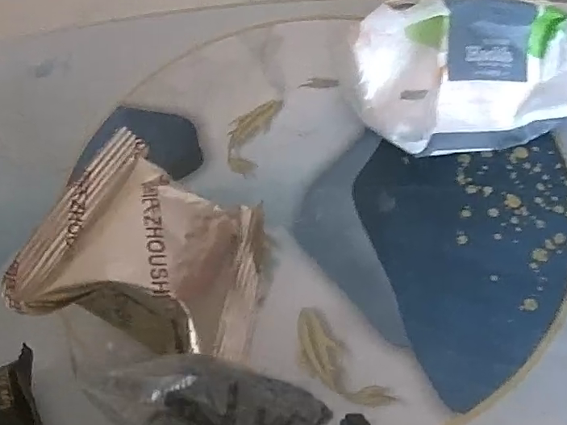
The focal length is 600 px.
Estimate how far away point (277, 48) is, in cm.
32.2
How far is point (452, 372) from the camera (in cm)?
22.0
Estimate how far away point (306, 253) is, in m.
0.256
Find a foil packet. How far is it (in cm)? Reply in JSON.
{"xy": [128, 246], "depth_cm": 21.2}
